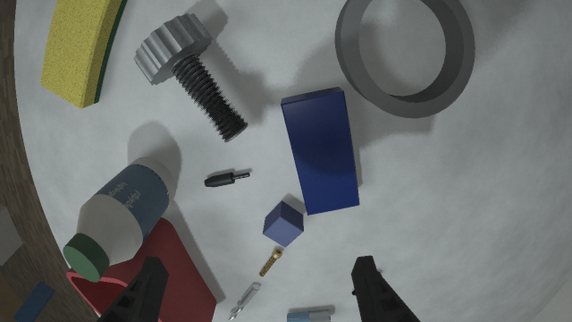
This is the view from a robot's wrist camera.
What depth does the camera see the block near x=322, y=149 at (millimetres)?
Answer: 165 millimeters
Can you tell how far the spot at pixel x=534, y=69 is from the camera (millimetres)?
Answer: 146 millimeters
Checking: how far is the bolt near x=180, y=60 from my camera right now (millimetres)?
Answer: 133 millimeters
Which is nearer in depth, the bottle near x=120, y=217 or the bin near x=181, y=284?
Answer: The bottle
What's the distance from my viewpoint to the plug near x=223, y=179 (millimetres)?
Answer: 192 millimeters
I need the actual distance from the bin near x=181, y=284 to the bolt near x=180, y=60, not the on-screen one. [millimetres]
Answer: 199 millimeters
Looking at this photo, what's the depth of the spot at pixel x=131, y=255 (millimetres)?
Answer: 142 millimeters
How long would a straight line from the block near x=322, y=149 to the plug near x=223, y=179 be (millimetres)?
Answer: 79 millimeters
